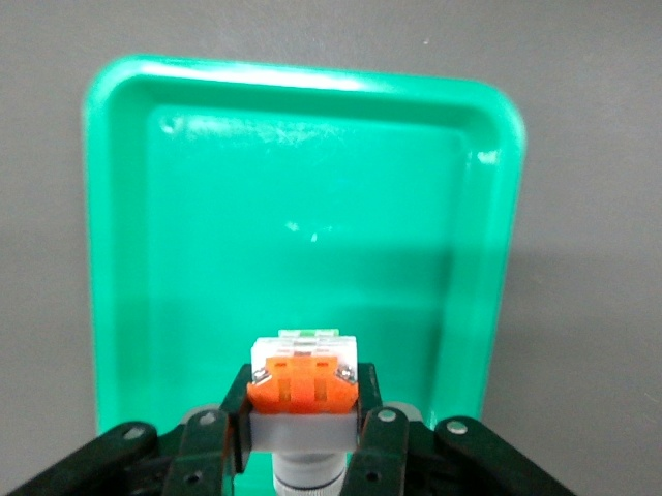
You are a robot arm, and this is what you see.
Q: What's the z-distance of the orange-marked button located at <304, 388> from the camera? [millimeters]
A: 131 millimeters
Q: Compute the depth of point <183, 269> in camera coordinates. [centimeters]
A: 28.5 centimeters
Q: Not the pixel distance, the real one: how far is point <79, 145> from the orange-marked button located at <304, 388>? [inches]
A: 9.6 inches
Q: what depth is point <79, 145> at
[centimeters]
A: 27.0 centimeters
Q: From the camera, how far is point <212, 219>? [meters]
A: 0.278 meters
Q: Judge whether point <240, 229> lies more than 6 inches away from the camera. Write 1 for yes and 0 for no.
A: 1
